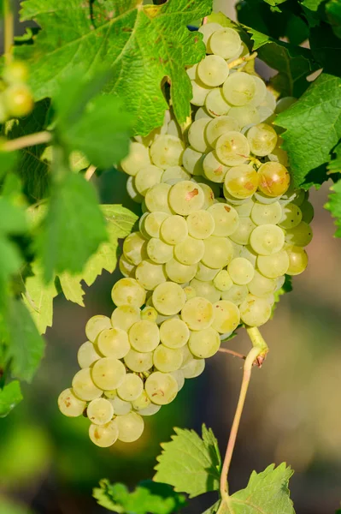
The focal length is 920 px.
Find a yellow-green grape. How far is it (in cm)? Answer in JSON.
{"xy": [267, 239], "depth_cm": 39.1}
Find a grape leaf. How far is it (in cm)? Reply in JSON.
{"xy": [190, 463], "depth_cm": 43.7}
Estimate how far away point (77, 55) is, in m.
0.36
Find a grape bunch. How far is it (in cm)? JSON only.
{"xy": [192, 246], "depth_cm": 38.1}
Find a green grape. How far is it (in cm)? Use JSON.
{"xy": [225, 316], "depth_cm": 39.0}
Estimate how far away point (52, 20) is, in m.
0.35
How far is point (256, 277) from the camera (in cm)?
40.0
